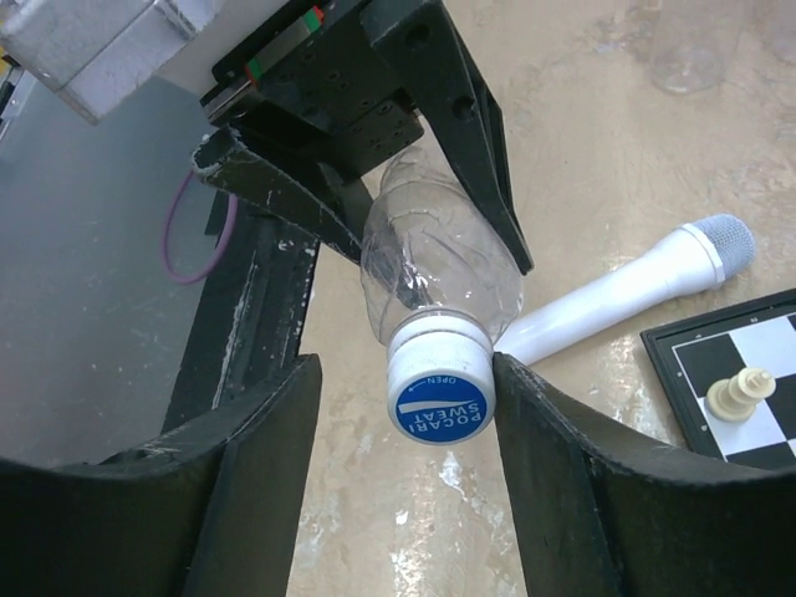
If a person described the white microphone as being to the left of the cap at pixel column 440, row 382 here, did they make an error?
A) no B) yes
B
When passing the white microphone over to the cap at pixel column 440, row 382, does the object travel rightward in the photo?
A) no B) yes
A
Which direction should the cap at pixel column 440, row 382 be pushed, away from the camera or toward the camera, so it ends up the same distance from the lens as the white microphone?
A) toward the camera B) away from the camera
B
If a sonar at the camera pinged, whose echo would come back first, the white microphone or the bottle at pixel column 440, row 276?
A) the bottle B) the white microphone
A
